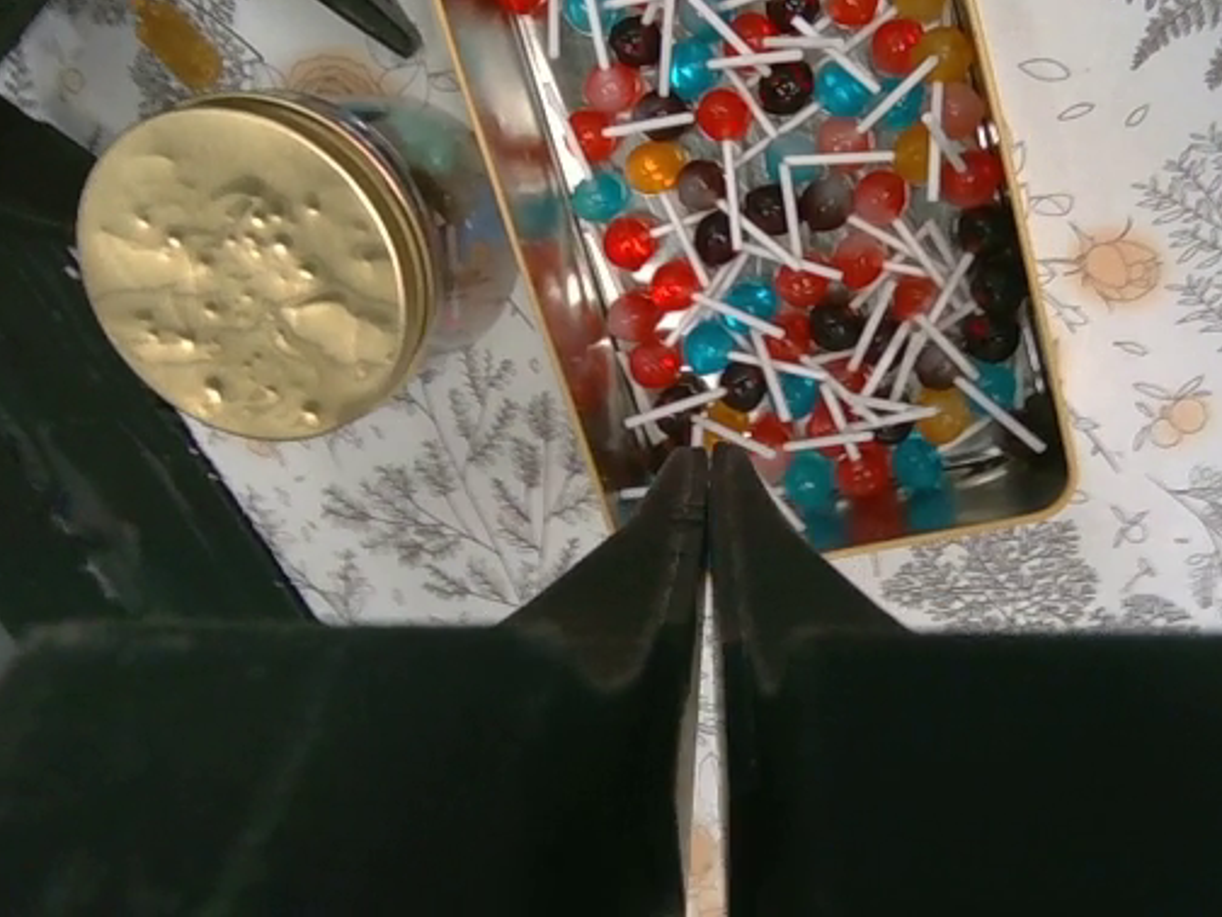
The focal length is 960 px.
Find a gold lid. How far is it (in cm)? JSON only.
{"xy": [258, 260], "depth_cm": 21.9}
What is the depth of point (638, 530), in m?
0.106
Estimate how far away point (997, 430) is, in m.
0.251
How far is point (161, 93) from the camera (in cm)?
29.3
